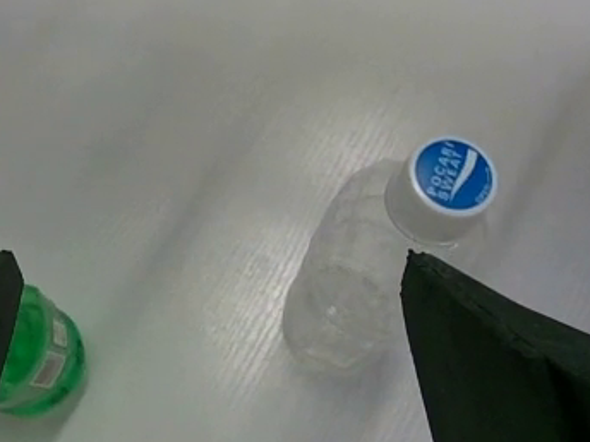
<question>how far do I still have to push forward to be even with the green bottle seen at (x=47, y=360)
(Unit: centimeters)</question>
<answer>5.5 cm</answer>
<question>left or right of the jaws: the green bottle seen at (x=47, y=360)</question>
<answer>left</answer>
